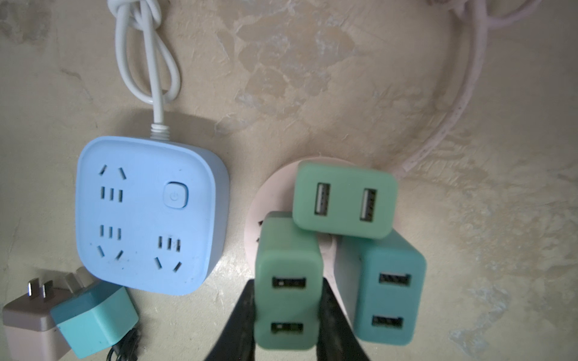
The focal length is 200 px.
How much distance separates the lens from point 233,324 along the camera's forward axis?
0.221ft

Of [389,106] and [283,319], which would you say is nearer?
[283,319]

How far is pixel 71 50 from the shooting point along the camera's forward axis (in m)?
0.16

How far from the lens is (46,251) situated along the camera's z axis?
17.9cm

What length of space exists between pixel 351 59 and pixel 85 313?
260 millimetres

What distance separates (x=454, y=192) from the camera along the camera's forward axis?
148 mm

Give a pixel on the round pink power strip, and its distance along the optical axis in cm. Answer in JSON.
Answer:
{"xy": [268, 199], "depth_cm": 12.8}

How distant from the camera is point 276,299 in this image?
0.07m

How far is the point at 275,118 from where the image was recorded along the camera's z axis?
0.497 feet

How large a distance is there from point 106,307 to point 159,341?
0.06 meters

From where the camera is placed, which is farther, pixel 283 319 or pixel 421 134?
pixel 421 134

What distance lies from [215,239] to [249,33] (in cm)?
13.9

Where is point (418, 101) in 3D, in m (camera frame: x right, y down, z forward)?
(0.094, -0.051, 0.143)

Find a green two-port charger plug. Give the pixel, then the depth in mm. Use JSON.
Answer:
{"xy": [287, 274], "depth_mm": 74}

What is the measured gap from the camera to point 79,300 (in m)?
0.15

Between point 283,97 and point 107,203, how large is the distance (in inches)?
5.43

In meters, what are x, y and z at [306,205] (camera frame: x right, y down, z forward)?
(0.008, 0.010, 0.081)

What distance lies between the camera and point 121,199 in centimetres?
13.6
